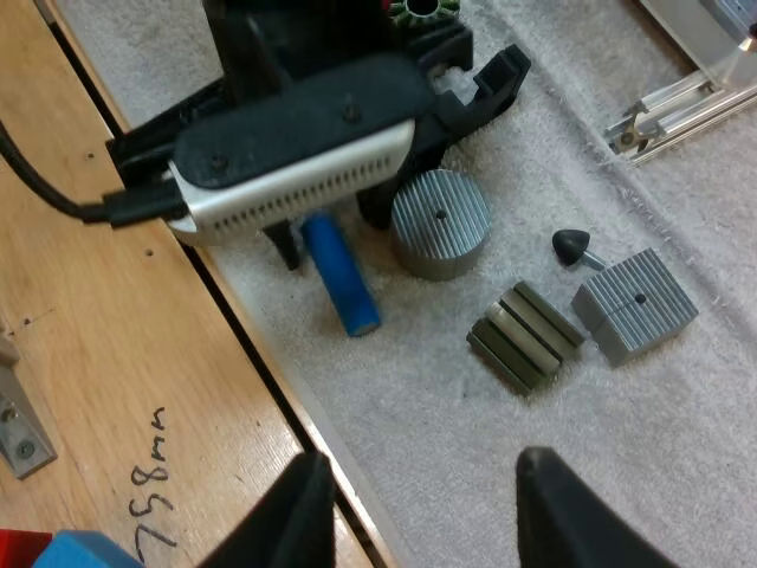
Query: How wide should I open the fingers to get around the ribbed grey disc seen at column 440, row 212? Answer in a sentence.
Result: The ribbed grey disc seen at column 440, row 212 has a width of 1.9 inches.
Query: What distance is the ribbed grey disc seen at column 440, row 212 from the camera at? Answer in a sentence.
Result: From the lens, the ribbed grey disc seen at column 440, row 212 is about 14.0 inches away.
